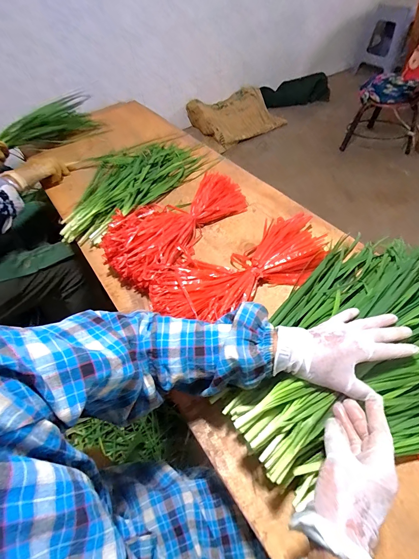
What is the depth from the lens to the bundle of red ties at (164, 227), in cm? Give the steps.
Edges: (113, 271), (226, 175)
Real span parallel to the image plane: about 32.3 cm
Span in pixels = sqrt((226 - 113)^2 + (271 - 175)^2) = 148 px
Focal length: about 290 px
Distance = focal length * real span / span in pixels = 290 * 32.3 / 148 = 63.3 cm
